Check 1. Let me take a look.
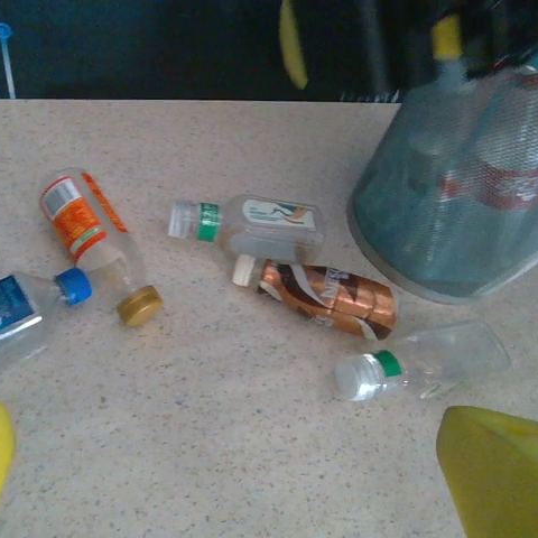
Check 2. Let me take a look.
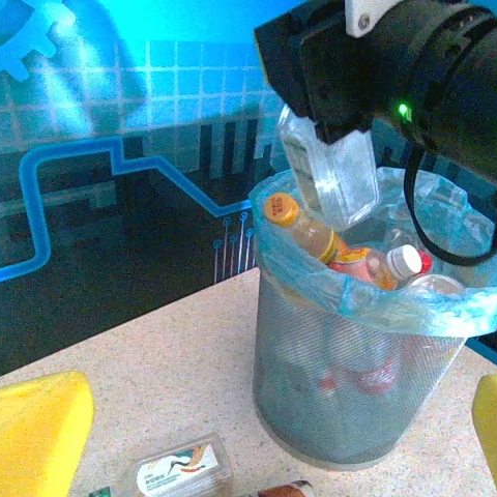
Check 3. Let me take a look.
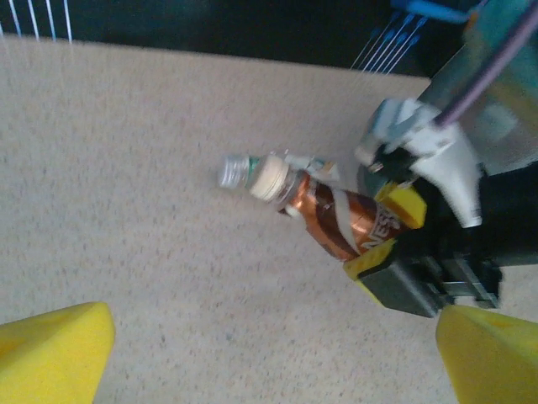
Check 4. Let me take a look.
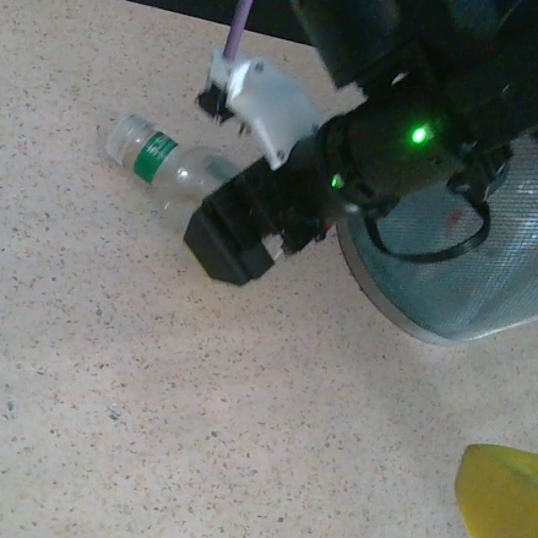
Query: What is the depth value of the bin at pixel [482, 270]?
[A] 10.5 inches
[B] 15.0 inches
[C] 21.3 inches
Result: B
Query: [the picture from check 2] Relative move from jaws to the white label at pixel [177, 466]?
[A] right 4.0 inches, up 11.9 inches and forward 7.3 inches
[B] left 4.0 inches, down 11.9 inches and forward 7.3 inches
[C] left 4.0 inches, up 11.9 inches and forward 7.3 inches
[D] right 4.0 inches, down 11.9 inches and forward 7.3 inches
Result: B
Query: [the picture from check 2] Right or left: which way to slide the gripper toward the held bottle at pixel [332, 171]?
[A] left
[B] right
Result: B
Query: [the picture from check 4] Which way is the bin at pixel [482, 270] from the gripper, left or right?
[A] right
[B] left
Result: A
